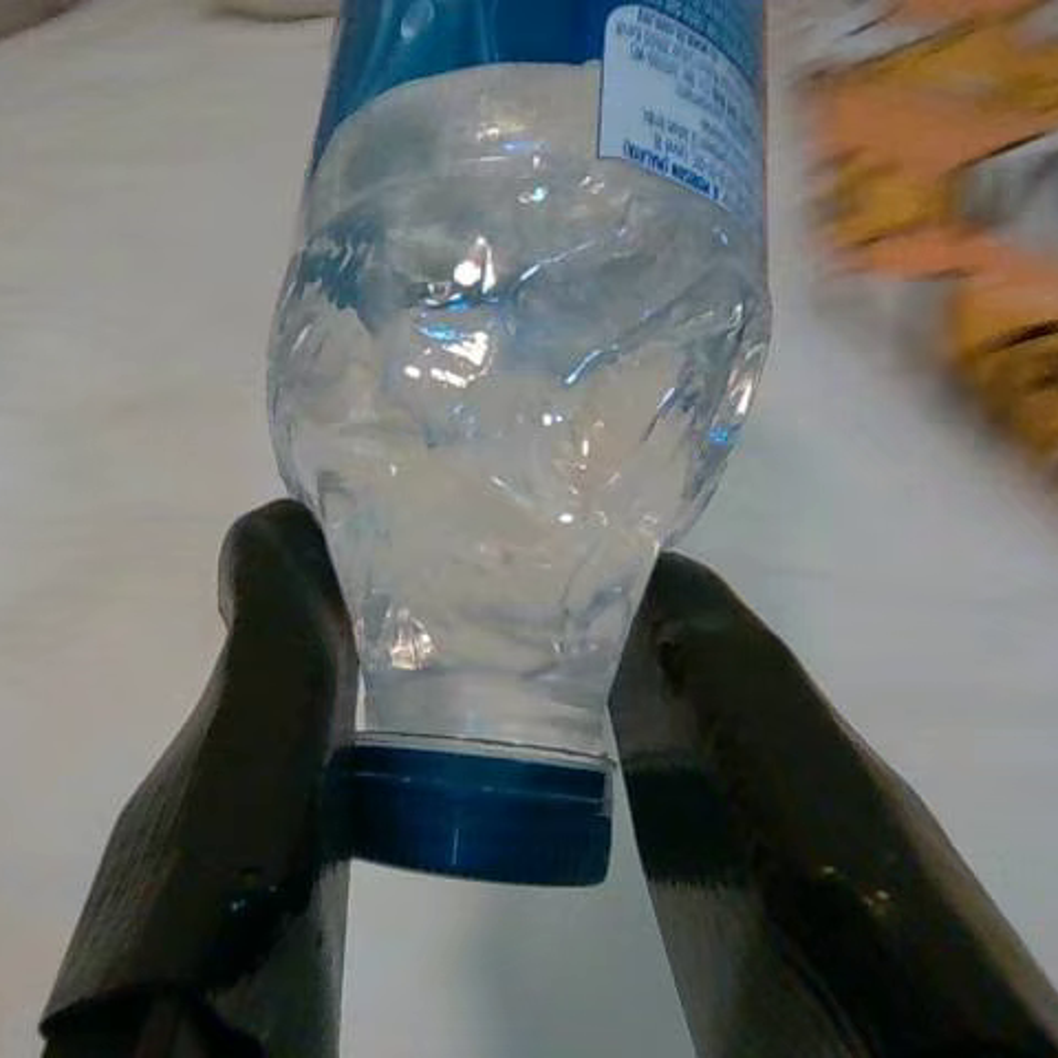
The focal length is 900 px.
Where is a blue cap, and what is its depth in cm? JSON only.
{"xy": [468, 810], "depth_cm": 7.6}
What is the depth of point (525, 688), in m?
0.082
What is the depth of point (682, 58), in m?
0.106
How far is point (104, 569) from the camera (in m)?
0.280
